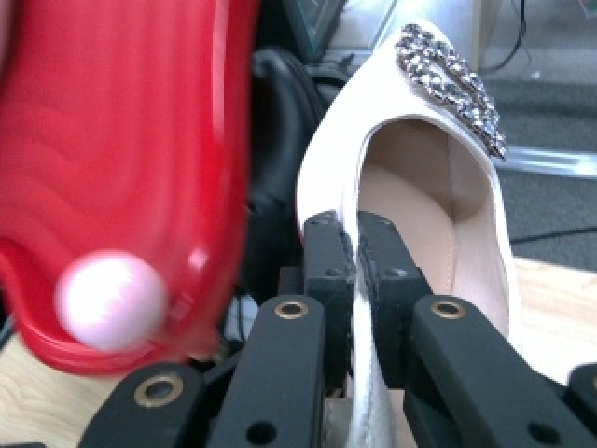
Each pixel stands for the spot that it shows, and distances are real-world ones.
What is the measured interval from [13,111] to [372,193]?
19.8cm

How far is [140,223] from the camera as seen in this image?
0.179m

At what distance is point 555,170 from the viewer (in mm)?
1185

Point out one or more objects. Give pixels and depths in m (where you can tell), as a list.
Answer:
- pink ball [112, 297]: 0.138 m
- rhinestone ornament [450, 83]
- white high-heeled shoe [478, 215]
- red tray [105, 140]: 0.198 m

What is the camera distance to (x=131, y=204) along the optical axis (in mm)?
184

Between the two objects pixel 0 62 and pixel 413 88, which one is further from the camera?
pixel 0 62

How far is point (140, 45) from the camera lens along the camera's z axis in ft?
0.610

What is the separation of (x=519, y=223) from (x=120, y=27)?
1.190 metres

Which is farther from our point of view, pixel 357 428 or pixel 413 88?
pixel 413 88

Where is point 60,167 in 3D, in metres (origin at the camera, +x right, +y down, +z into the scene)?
(-0.122, -0.029, 0.211)

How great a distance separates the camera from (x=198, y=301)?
0.510 ft

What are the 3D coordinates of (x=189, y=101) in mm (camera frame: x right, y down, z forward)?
(-45, -50, 167)

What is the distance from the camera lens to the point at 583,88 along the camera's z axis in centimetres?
130.7

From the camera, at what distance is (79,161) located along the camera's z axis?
0.675ft

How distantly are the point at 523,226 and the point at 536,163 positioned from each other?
0.762 ft

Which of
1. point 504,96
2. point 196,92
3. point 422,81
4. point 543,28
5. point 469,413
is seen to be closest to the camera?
point 469,413

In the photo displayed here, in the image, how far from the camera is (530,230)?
1.117 metres

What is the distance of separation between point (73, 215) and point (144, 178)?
51mm
